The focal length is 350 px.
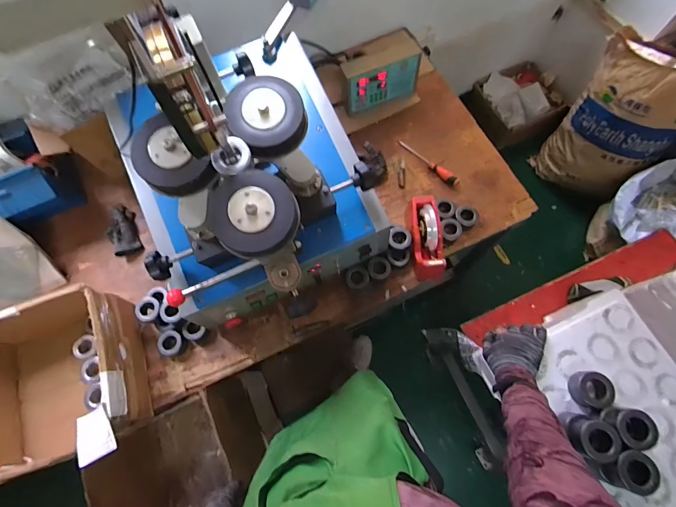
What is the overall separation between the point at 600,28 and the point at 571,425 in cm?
150.5

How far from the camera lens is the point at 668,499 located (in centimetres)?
57.5

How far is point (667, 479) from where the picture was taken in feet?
1.935

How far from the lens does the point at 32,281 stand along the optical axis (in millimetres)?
911

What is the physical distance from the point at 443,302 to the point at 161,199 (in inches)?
46.04

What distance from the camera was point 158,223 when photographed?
2.450ft

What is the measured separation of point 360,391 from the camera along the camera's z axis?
867 millimetres

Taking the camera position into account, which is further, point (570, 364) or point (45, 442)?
point (45, 442)

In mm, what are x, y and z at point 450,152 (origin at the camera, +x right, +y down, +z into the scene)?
(326, -292, 1001)

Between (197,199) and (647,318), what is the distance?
3.143 ft

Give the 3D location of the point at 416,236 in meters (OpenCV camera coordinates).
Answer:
(0.200, -0.044, 0.879)

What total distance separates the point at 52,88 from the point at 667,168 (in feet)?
6.140

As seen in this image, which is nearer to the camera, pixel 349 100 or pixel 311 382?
pixel 349 100

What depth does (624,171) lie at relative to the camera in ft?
4.539

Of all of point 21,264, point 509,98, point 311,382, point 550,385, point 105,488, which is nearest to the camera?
point 550,385

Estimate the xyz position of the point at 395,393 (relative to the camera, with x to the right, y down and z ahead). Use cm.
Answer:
(24.0, 58.1, 144.0)

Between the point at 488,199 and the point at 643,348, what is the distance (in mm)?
475

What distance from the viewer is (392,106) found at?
41.84 inches

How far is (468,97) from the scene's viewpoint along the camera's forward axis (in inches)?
67.71

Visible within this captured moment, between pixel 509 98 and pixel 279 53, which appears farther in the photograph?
pixel 509 98

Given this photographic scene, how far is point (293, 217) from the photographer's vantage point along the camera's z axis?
541mm

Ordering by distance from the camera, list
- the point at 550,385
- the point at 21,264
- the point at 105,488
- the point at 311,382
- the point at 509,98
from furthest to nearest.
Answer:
the point at 509,98
the point at 311,382
the point at 21,264
the point at 105,488
the point at 550,385

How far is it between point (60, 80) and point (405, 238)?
2.988ft
